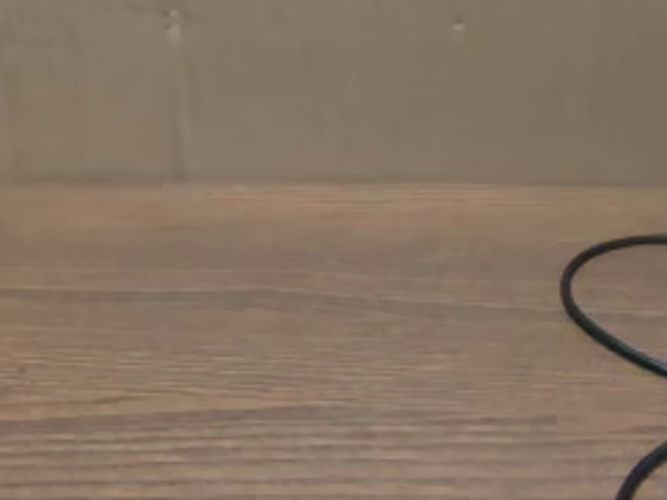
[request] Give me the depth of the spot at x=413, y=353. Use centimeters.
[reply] 44.8
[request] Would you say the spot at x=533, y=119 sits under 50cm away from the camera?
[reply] no
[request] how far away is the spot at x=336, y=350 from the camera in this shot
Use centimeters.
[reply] 45.2
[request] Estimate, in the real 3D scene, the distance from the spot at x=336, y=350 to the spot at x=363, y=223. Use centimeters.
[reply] 14.2
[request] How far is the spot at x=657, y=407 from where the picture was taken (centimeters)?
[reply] 40.5
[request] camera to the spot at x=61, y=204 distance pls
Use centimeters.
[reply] 61.7
